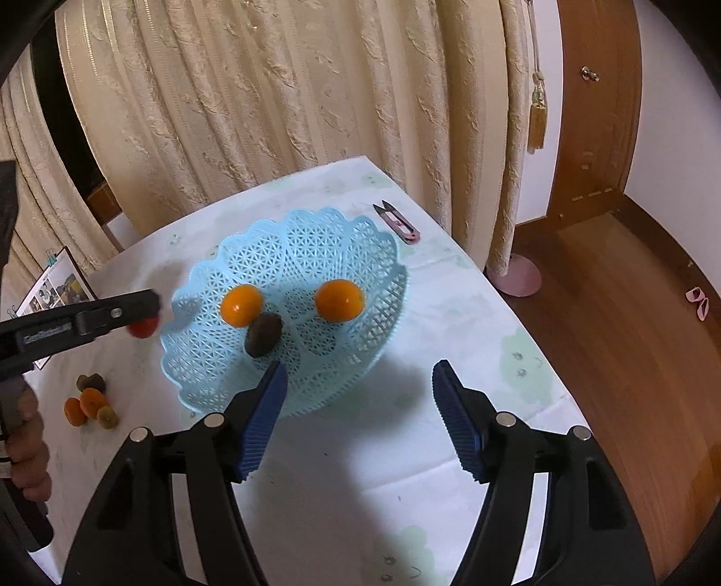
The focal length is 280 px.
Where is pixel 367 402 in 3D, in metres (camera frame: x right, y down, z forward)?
(0.007, 0.076, 0.189)

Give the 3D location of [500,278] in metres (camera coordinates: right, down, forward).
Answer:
(0.630, -0.079, 1.111)

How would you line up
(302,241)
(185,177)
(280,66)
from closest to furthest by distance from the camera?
(302,241), (280,66), (185,177)

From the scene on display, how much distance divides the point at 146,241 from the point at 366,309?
1.588 ft

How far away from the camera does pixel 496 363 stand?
18.9 cm

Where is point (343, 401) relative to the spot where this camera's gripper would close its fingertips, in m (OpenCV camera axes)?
(-0.011, 0.040, 0.063)

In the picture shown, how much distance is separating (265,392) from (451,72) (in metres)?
0.84

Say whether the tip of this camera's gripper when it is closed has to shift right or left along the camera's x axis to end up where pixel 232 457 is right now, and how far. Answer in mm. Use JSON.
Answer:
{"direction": "left", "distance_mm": 36}

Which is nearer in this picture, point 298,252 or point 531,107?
point 298,252

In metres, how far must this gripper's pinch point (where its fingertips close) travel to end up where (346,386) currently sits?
0.02

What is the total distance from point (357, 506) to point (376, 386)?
8.9 centimetres

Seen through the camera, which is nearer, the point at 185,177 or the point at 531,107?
the point at 185,177

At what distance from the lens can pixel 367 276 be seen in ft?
0.80

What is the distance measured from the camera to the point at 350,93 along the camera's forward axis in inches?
22.88

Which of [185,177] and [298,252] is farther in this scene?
[185,177]

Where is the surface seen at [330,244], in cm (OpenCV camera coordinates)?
(-2.6, -5.1, 27.2)

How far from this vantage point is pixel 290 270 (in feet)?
0.94

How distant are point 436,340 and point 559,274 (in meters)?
1.28

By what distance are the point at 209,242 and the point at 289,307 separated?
0.23 meters

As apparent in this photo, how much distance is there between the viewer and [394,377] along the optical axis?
0.20 metres

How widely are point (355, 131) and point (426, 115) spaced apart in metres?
0.20

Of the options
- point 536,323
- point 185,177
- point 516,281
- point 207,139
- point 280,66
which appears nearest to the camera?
point 280,66

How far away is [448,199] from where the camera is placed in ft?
2.60

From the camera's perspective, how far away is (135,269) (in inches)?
15.82

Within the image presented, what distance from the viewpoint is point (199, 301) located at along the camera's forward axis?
9.55 inches

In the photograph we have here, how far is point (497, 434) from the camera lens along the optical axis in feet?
0.22

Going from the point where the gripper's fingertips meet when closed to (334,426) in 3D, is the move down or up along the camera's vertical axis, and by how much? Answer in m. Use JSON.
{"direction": "down", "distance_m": 0.056}
